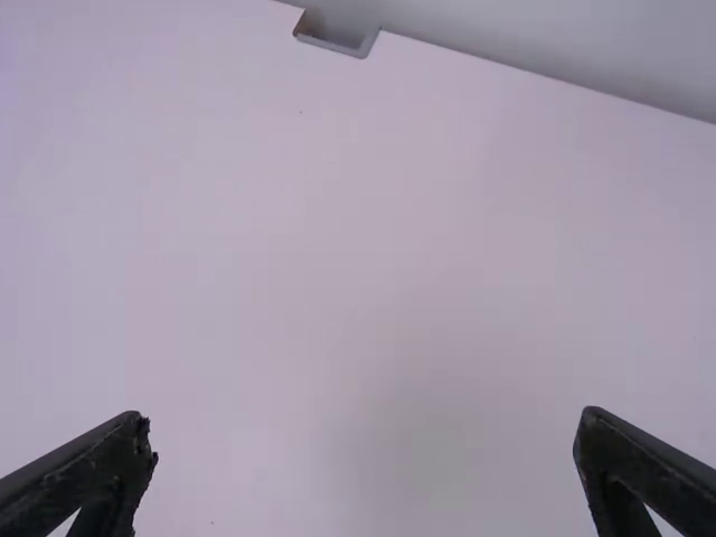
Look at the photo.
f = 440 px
depth of the spot at pixel [33, 489]: 64 mm
d(the spot at pixel [454, 491], the spot at pixel [424, 467]): 21 mm
the spot at pixel [188, 354] depth: 279 mm
the spot at pixel [685, 54] distance to camera: 288 mm
the spot at pixel [371, 495] to the spot at pixel [498, 468] straight line: 74 mm
depth of the spot at pixel [371, 495]: 250 mm
the spot at pixel [454, 491] depth estimate: 248 mm
